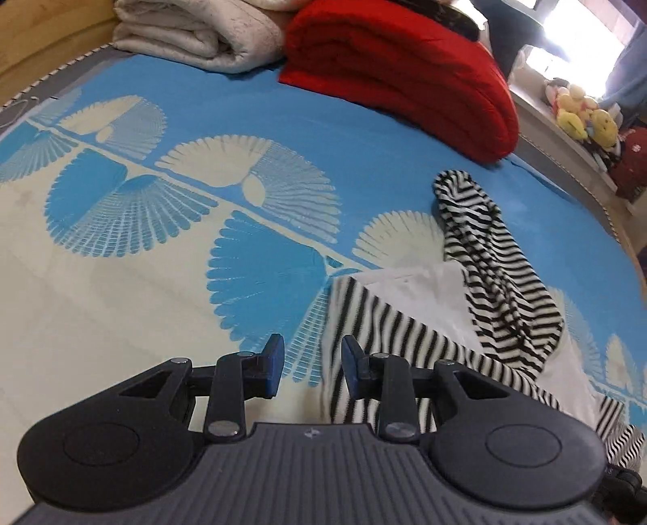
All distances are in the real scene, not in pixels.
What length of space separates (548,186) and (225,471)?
1.032m

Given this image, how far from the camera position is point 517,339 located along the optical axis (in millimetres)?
338

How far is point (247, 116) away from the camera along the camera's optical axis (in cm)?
48.4

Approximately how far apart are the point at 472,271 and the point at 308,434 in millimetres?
394

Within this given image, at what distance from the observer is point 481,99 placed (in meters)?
0.481

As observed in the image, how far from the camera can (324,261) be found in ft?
1.162

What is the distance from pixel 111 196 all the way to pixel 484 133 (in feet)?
2.379

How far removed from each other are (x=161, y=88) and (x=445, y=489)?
2.310ft

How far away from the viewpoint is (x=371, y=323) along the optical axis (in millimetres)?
302

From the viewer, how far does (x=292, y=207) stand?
0.388 m

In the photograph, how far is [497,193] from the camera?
57.1 cm

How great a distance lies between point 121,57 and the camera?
0.542 m

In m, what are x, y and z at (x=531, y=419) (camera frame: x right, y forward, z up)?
(0.053, 0.052, -0.038)

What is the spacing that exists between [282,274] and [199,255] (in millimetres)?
96

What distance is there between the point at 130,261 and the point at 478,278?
1.448ft

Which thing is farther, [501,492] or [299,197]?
[299,197]

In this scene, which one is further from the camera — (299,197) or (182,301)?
(299,197)

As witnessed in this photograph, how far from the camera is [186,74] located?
1.751ft

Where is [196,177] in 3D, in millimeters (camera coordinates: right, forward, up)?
(-163, 377, 124)

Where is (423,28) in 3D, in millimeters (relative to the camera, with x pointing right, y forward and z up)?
(220, 435, 490)

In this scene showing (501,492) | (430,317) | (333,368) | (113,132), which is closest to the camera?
(501,492)

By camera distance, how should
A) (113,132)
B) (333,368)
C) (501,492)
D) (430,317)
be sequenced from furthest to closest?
(113,132), (430,317), (333,368), (501,492)
